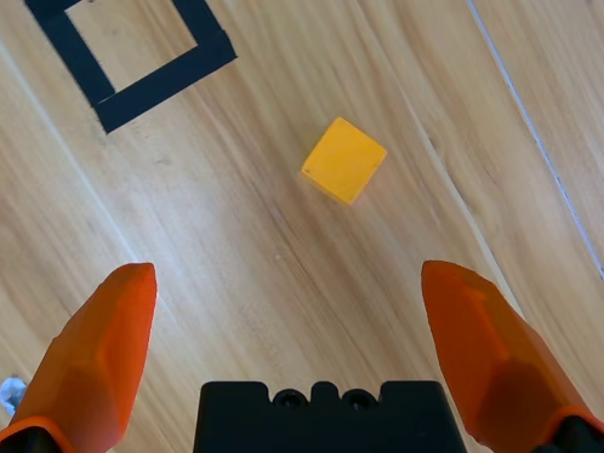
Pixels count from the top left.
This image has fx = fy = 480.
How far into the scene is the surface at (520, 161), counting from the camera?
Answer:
34.8 cm.
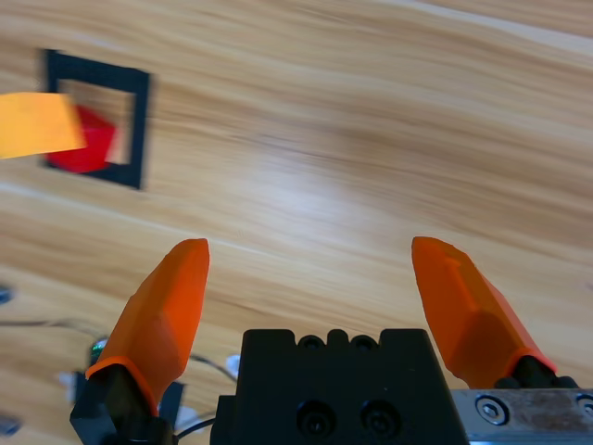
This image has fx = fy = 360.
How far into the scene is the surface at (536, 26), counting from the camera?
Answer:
25.2 cm.
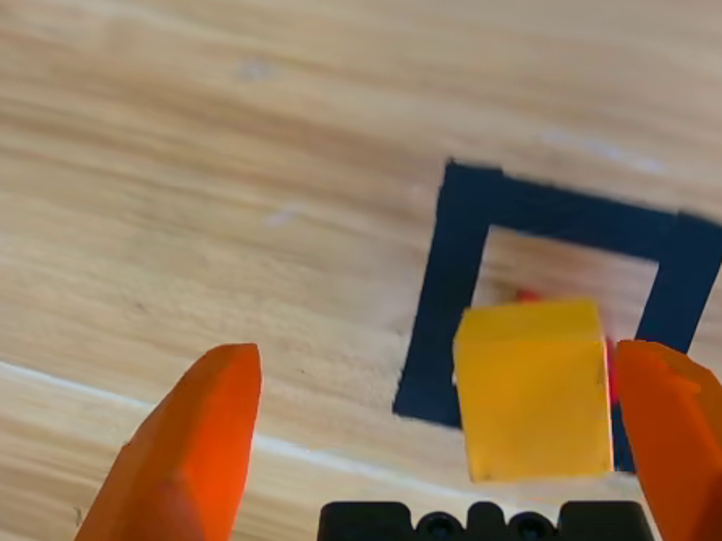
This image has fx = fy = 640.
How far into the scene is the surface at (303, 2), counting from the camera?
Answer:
23.4 cm.
